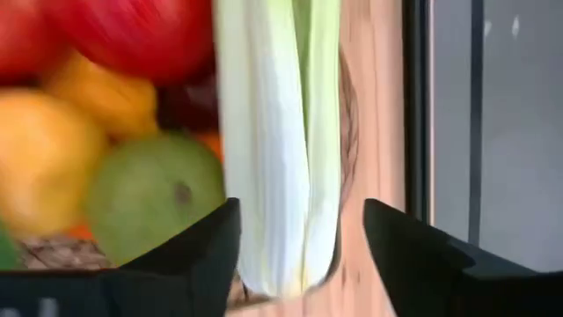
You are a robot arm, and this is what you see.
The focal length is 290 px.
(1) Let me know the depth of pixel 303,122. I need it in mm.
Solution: It's roughly 138 mm from the lens.
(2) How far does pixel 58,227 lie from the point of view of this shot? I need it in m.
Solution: It's roughly 0.14 m from the lens.
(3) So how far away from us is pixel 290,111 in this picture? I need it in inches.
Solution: 5 in or so.
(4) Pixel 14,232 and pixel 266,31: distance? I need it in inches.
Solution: Best guess: 6 in.
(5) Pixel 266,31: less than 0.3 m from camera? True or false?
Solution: True
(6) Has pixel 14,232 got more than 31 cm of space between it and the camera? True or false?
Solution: False
